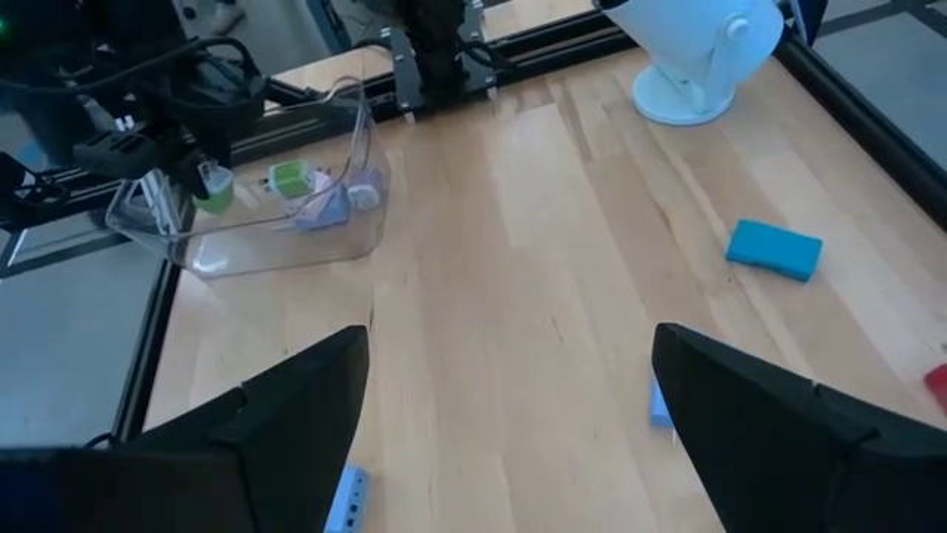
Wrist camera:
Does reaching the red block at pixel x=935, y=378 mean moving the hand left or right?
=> right
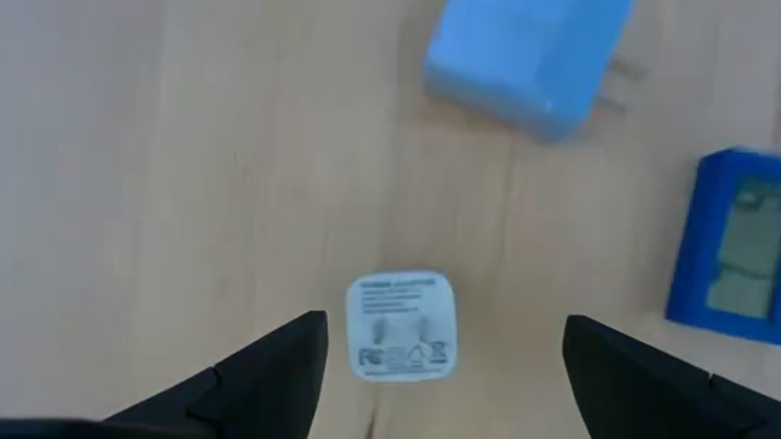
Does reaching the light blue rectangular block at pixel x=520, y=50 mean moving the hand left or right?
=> right
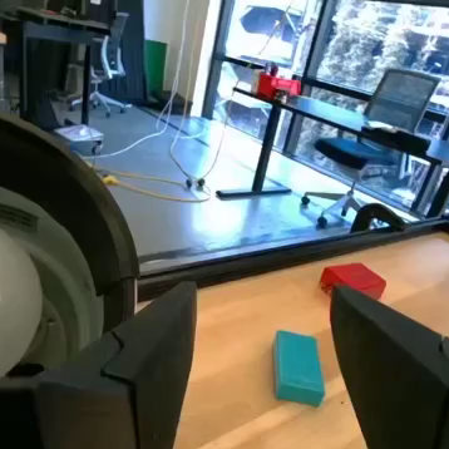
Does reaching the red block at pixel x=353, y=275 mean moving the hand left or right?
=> right
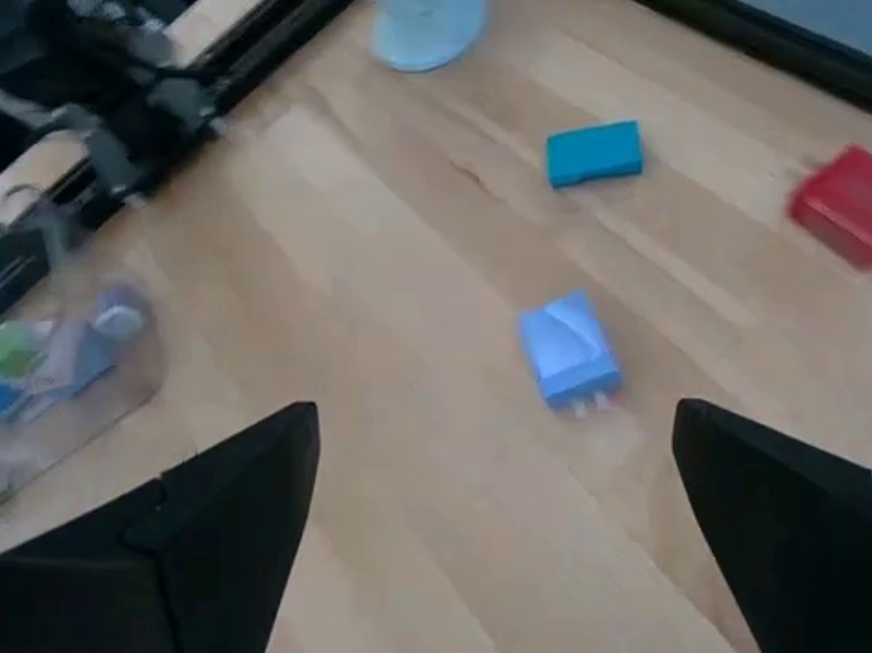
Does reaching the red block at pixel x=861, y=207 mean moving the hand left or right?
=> right
